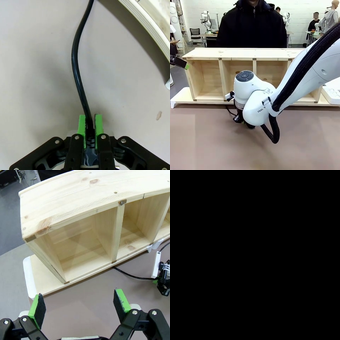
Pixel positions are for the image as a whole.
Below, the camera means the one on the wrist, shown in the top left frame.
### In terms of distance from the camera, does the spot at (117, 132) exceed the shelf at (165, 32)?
yes

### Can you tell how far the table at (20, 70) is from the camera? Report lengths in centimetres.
15.1 centimetres

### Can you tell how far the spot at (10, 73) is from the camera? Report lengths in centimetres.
14.9 centimetres

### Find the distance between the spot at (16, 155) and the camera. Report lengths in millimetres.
154 millimetres

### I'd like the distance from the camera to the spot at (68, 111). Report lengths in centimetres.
16.3 centimetres

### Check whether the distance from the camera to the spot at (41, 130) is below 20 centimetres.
yes

